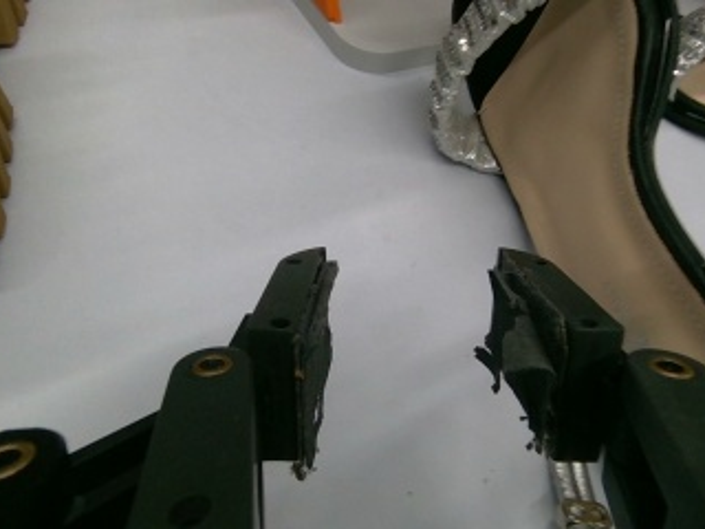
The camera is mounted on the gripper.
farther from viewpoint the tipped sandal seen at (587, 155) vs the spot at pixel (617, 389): The tipped sandal seen at (587, 155).
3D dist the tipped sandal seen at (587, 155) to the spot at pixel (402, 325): 8.9 centimeters.
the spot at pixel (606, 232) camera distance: 15.3 centimeters.
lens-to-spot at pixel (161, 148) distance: 20.0 centimeters.
